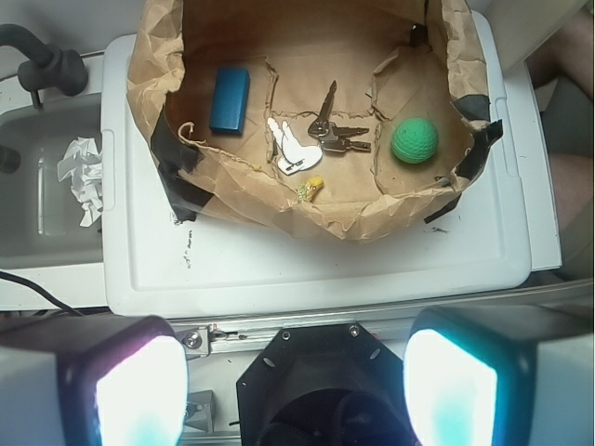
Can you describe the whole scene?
An open brown paper container patched with black tape sits on a white plastic surface, with a blue block, keys, a white object, a small yellowish item and a green textured ball inside. To the left is a grey sink with a dark faucet and crumpled white paper in it. Parts of the gripper with two brightly glowing areas fill the bottom of the view, and part of a person is visible at the right edge.
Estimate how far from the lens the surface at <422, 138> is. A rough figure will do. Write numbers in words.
Two hundred fifty millimetres
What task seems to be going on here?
Possibly picking small items from a paper container
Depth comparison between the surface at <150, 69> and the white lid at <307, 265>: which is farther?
The white lid at <307, 265>
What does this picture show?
A robot gripper's view of a brown paper container holding a few small items, including keys, a blue block and a green ball, on a white plastic surface.
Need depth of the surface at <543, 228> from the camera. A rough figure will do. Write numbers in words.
Two hundred eighty-three millimetres
